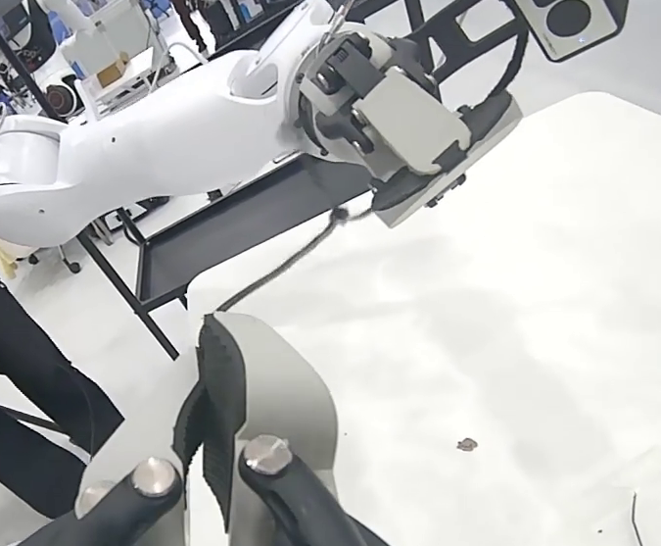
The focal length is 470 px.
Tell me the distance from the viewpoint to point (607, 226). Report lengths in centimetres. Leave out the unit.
49.0
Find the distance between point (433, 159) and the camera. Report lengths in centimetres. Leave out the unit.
19.0
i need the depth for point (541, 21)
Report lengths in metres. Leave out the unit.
0.262
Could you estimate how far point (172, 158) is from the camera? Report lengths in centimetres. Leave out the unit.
39.7
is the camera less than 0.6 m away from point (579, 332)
Yes.
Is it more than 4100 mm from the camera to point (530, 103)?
No.
